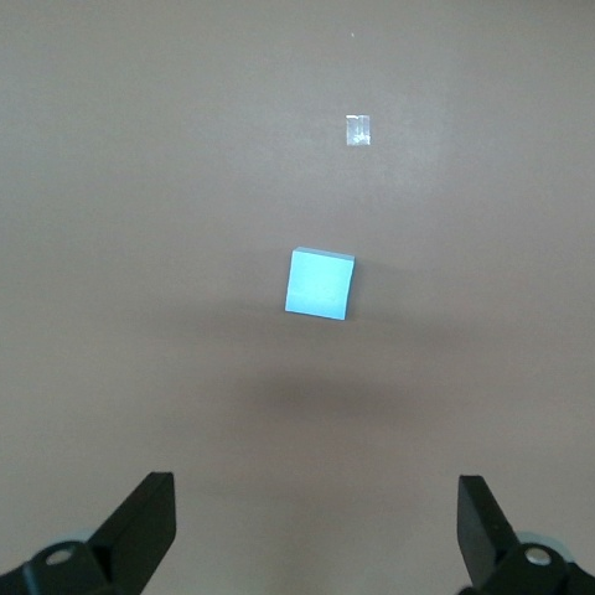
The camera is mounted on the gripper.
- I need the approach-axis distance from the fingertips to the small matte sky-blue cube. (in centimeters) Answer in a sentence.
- The forward distance from the fingertips along the tool axis to the small matte sky-blue cube is 31.3 cm.
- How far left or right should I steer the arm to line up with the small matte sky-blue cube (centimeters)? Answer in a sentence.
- The side offset from the fingertips to the small matte sky-blue cube works out to 2.0 cm left.
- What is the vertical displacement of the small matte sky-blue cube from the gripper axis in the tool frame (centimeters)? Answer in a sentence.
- In the end effector frame, the vertical misalignment between the approach axis and the small matte sky-blue cube is 4.9 cm up.
